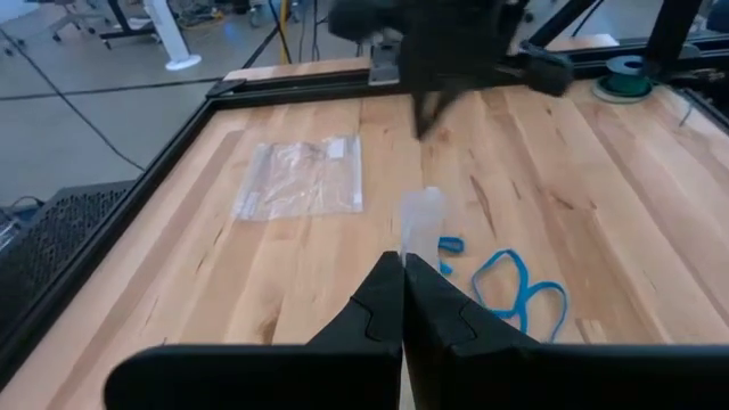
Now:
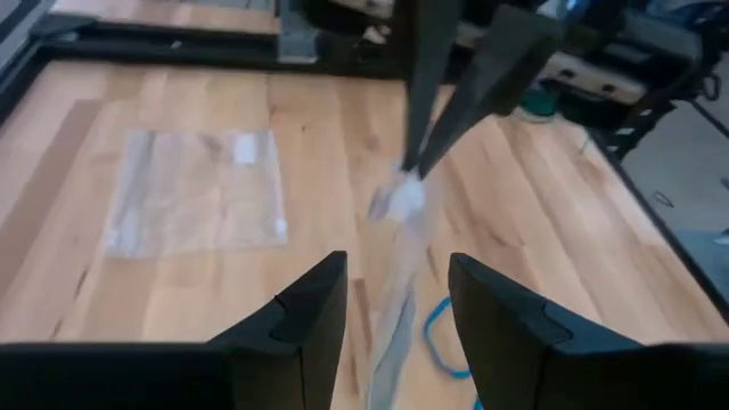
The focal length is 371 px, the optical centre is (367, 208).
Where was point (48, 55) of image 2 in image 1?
[215, 107]
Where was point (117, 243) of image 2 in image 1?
[243, 212]
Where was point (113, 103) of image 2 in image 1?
[250, 130]
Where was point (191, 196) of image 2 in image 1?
[295, 182]
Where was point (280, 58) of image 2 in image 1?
[370, 83]
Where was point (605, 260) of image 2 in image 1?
[705, 219]
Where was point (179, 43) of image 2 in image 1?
[297, 86]
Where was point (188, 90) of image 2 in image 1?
[301, 116]
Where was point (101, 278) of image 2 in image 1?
[230, 233]
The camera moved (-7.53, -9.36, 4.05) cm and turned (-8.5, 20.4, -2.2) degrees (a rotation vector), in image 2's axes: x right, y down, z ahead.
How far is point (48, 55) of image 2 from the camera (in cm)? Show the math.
Match in image 1: (215, 107)
Lens distortion: small
Without the rotation = (215, 107) rotated by (8.5, -20.4, 2.2) degrees = (13, -4)
Parallax in y = -4 − 55 = -59 px
Pixels from centre = -4 − 208 = -212 px
Depth = (focal length × move down − pixels from centre × move ahead) / parallax = (371 × (-9.36) − (-212) × 4.05) / (-59) = (-3472.56 − (-858.6)) / (-59) = -2613.96 / (-59) = 44.3 cm
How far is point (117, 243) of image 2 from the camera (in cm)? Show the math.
Match in image 1: (243, 212)
Lens distortion: small
Without the rotation = (243, 212) rotated by (8.5, -20.4, 2.2) degrees = (66, 142)
Parallax in y = 142 − 243 = -101 px
Pixels from centre = 142 − 208 = -66 px
Depth = (focal length × move down − pixels from centre × move ahead) / parallax = (371 × (-9.36) − (-66) × 4.05) / (-101) = (-3472.56 − (-267.3)) / (-101) = -3205.26 / (-101) = 31.7 cm
